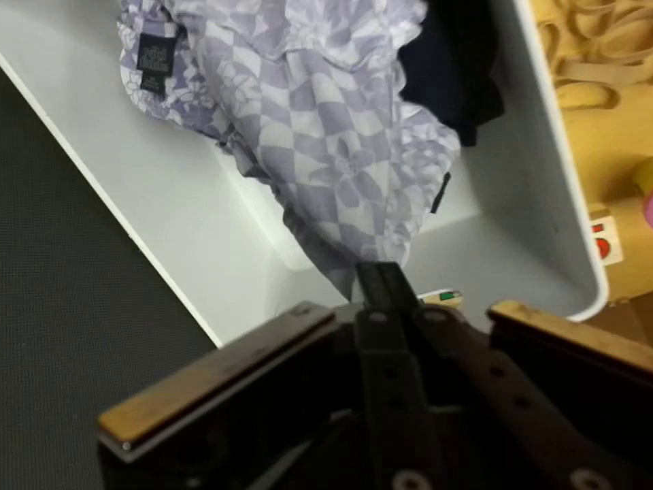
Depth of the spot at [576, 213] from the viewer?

The depth is 30.2 centimeters.

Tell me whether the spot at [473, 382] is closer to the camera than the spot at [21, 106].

yes

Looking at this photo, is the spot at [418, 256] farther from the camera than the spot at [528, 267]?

yes

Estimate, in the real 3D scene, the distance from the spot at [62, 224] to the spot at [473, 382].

About 37.5 centimeters, straight-line.

